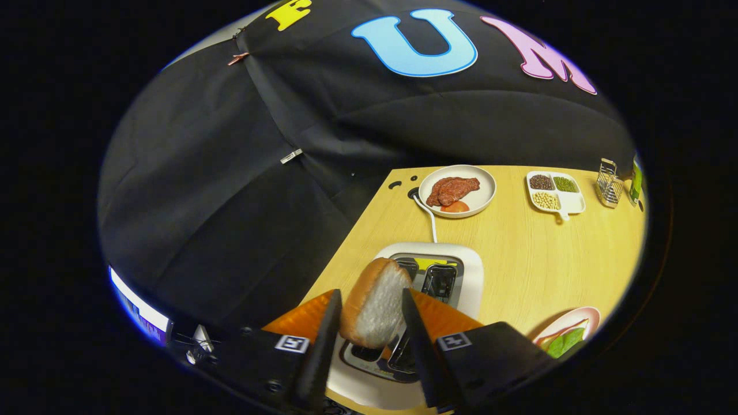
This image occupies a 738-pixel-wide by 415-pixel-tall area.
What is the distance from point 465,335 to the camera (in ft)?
0.205

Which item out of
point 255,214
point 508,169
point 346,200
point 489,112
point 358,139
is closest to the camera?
point 489,112

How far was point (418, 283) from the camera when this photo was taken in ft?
0.529

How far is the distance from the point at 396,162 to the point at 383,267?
0.630 meters

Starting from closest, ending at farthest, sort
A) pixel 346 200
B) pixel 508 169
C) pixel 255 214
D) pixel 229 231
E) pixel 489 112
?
pixel 489 112, pixel 508 169, pixel 229 231, pixel 255 214, pixel 346 200

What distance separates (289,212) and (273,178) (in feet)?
0.574

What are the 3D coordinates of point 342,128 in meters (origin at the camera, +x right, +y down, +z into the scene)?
(-0.128, -0.392, 0.671)

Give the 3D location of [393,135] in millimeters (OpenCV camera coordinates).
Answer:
(66, -317, 604)

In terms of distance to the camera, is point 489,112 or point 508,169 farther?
point 508,169

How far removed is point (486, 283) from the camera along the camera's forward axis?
0.259m

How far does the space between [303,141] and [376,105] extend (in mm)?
386

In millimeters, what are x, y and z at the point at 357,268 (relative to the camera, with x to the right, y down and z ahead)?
(-37, 136, 406)

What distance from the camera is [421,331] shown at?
82 mm

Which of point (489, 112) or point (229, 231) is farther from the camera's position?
point (229, 231)

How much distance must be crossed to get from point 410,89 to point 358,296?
59.3 centimetres

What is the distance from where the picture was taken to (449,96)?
1.312ft

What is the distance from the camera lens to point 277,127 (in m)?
0.673

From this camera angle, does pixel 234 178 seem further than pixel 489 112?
Yes

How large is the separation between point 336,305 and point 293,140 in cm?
82.7

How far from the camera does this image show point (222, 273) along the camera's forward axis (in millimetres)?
484

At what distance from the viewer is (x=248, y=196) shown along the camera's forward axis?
1.925ft

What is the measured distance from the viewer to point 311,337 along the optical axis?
0.072 m

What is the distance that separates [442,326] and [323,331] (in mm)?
65
